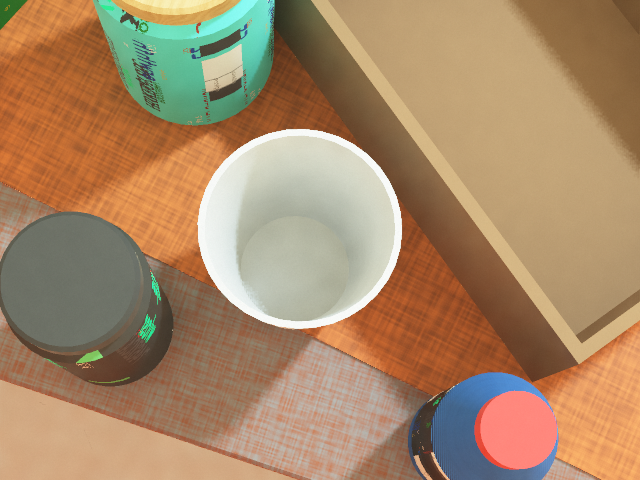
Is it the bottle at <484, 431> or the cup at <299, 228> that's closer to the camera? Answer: the bottle
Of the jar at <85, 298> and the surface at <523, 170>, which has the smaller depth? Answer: the jar at <85, 298>
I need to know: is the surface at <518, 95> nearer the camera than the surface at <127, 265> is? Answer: no
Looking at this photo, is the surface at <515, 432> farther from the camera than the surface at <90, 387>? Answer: no
